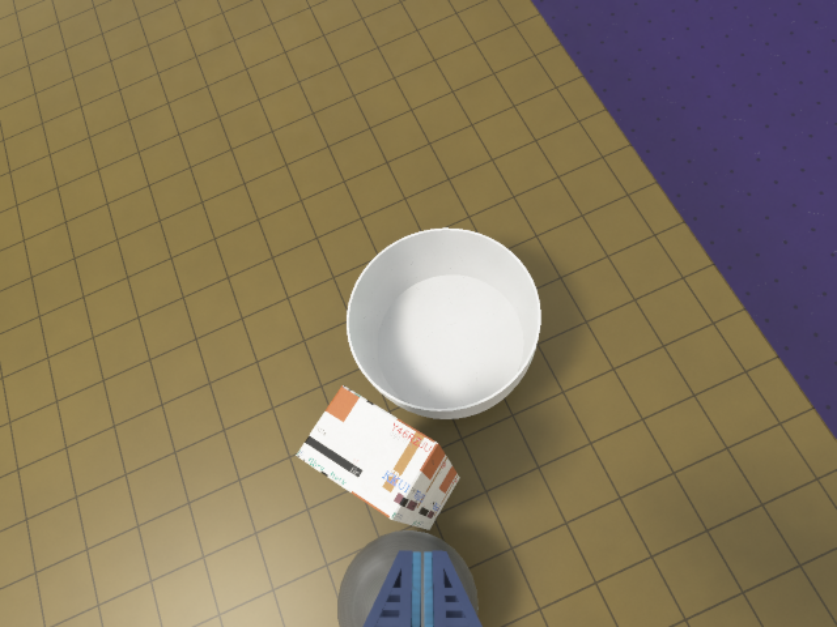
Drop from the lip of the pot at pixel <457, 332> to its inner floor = 4.6 cm
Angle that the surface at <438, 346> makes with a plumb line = 90 degrees
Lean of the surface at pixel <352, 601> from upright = 48 degrees
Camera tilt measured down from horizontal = 68 degrees
